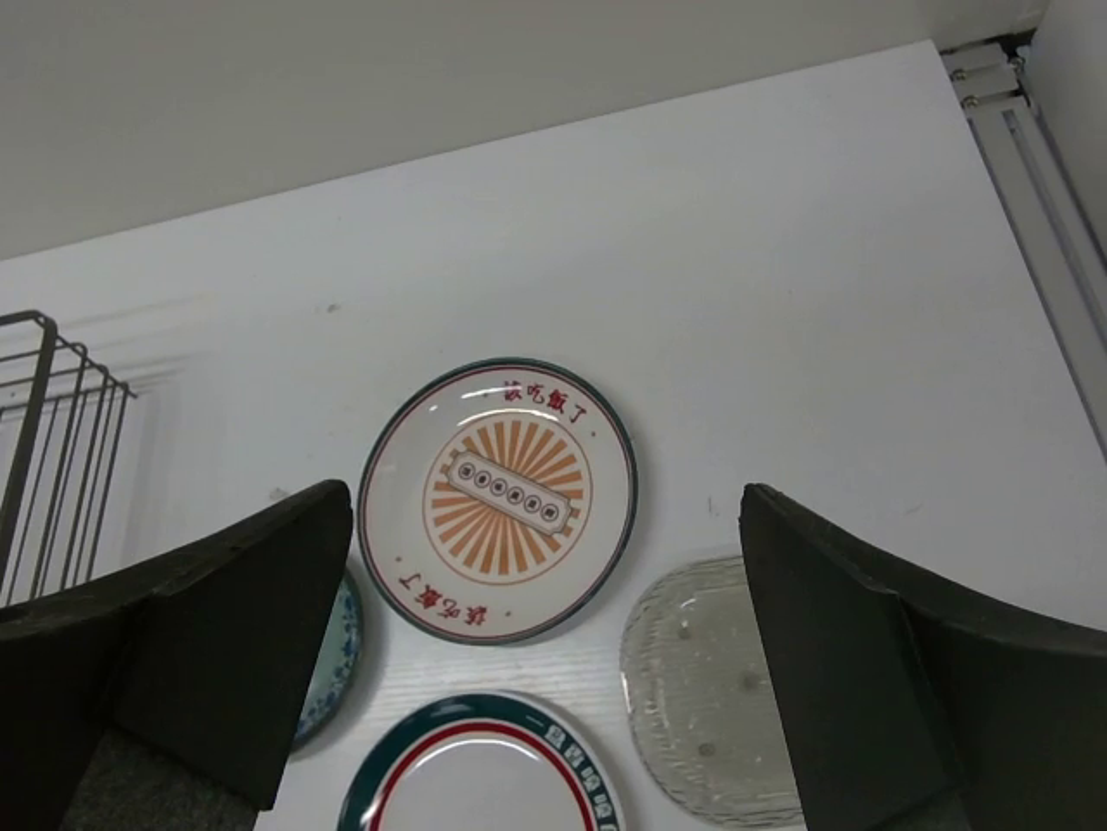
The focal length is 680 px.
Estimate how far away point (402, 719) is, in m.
0.420
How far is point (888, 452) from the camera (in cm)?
43.2
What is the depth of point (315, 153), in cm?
60.5
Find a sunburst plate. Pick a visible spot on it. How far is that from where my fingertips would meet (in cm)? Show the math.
Where the fingertips would meet: at (541, 497), depth ≈ 14.9 cm
Sunburst plate: at (500, 502), depth ≈ 47.7 cm
Forward = object depth - fingertip depth = 47.7 - 14.9 = 32.8 cm
Right of the fingertips ≈ -4.2 cm
Down from the fingertips ≈ 4.6 cm
Distance = sqrt(forward^2 + right^2 + down^2) = sqrt(32.8^2 + (-4.2)^2 + 4.6^2) = 33.4 cm
